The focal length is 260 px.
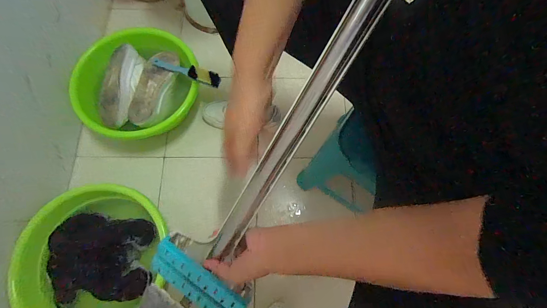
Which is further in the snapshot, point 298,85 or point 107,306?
point 298,85

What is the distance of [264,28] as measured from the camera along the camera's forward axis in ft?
0.95

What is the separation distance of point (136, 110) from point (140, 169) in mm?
188

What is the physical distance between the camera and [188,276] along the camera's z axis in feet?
1.32

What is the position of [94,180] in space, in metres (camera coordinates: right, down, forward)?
(-0.523, 0.077, 0.761)

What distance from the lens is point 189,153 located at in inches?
32.73

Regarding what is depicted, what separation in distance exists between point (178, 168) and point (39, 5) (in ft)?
2.33

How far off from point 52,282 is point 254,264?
57.5 centimetres

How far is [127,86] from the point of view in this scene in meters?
0.77

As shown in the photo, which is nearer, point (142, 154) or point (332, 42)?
point (332, 42)

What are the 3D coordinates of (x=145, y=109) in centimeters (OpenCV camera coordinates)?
(-36.3, -12.7, 73.9)

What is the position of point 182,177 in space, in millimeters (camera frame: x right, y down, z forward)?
(-288, 75, 823)

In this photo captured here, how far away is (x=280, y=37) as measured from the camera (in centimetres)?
29.6

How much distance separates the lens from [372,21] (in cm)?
26.3

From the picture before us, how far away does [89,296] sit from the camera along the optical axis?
0.64 meters

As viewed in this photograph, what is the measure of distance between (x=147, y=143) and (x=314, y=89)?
695mm

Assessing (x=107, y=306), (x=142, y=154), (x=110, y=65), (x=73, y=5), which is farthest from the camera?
(x=73, y=5)

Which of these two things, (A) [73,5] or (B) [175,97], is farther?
(A) [73,5]

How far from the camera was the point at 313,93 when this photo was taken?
0.31m

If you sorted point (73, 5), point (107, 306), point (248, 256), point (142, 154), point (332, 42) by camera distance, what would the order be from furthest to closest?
point (73, 5) → point (142, 154) → point (107, 306) → point (248, 256) → point (332, 42)

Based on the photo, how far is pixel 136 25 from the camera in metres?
1.07

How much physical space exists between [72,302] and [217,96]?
2.198 ft

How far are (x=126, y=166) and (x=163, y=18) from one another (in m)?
0.66
